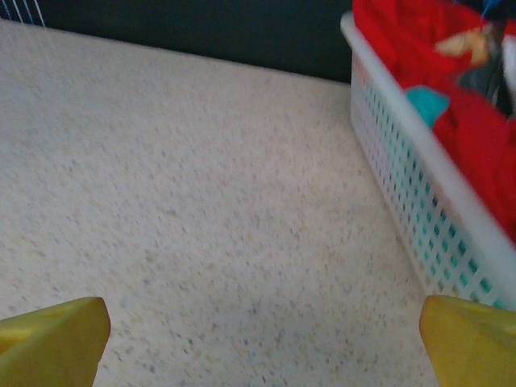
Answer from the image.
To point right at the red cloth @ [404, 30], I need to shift 0.12 metres to the right and 0.08 metres up.
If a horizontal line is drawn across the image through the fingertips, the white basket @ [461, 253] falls above it.
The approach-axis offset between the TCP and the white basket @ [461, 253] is 0.06 metres.
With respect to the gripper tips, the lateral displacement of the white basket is 0.10 metres to the right.
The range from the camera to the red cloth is 0.27 metres.
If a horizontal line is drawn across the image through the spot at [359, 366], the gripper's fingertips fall above it.
